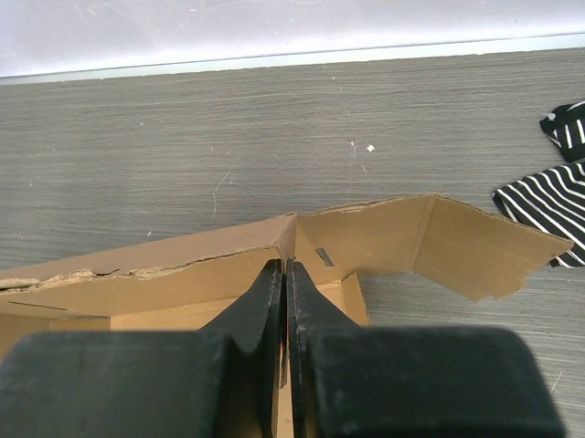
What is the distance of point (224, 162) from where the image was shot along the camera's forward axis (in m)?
0.41

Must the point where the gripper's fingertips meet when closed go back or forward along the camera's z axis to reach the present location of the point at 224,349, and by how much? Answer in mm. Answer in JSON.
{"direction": "back", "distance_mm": 111}

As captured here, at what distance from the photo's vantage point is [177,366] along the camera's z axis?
3.2 centimetres

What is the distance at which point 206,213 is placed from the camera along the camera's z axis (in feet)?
1.30

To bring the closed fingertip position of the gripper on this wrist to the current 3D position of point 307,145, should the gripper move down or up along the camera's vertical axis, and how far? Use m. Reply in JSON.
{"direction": "up", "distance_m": 0.102}

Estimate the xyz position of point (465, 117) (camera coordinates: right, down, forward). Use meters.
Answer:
(0.177, -0.106, 0.355)

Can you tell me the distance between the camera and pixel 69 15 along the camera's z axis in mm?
419

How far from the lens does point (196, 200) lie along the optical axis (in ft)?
1.32

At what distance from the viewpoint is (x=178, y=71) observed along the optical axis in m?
0.46

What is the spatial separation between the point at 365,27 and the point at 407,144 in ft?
0.46

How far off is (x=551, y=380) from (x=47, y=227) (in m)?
0.55

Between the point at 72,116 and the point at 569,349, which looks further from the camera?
the point at 72,116

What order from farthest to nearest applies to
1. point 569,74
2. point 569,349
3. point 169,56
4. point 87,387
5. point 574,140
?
point 169,56 → point 569,74 → point 574,140 → point 569,349 → point 87,387

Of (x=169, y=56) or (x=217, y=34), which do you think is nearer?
(x=217, y=34)

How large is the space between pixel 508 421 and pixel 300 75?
426 mm

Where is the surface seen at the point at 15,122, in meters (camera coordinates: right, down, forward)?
(-0.386, -0.143, 0.504)

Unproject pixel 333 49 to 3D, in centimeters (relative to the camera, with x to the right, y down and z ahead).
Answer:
(5.2, -19.9, 40.8)

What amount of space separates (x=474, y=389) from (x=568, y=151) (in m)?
0.38

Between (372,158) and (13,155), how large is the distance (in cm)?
48.2

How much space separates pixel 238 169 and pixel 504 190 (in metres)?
0.27

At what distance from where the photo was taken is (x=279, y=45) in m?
0.42

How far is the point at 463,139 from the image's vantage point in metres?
0.35

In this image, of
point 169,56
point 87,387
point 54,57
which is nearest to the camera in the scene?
point 87,387

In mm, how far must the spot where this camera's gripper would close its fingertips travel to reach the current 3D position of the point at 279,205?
232

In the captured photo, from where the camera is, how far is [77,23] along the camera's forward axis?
0.43m

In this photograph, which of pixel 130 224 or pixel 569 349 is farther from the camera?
pixel 130 224

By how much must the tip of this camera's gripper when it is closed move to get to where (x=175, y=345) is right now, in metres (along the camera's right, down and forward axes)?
(-0.008, -0.006, -0.116)
